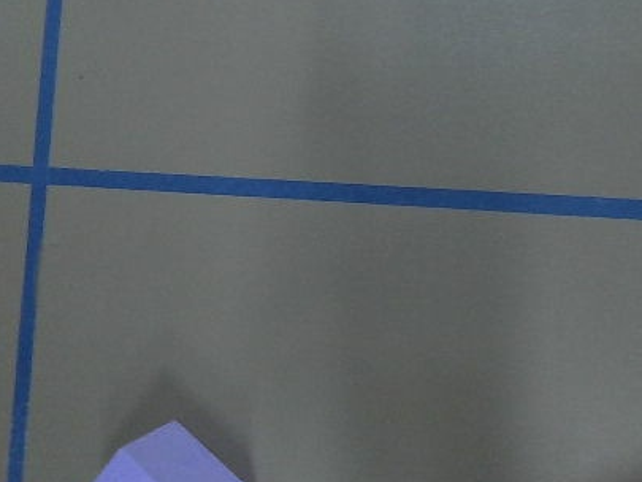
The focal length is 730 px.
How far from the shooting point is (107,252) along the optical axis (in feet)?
1.40

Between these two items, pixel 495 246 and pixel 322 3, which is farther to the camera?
pixel 322 3

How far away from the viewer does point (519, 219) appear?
37.3 cm

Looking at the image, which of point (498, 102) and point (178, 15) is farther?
point (178, 15)

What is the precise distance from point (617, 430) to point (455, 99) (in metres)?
0.19

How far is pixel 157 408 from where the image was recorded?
1.367 ft

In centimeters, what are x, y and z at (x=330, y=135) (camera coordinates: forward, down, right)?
(39.7, -5.7, 0.5)

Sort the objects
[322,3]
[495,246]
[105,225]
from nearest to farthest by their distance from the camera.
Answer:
[495,246] < [322,3] < [105,225]

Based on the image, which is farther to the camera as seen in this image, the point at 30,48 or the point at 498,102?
the point at 30,48

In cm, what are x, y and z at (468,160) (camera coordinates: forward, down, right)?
(37.9, -4.2, 7.8)

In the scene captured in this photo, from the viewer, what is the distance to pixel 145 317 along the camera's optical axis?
0.42 m

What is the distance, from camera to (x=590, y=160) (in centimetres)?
36.5

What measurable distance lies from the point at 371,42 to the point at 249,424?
0.714 feet

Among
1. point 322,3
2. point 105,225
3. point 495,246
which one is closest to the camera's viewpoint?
point 495,246

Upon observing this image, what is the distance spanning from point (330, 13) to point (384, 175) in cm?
9.5

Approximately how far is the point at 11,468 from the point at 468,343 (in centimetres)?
27.0

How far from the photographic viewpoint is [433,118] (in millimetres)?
384

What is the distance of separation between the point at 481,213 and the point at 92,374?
23.5 centimetres

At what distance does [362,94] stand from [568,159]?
0.11m

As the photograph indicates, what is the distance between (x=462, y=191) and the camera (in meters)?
0.38

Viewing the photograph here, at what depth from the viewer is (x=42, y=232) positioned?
0.44 meters

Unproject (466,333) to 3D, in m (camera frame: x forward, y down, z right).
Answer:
(0.378, 0.048, 0.076)

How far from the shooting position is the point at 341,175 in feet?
1.30
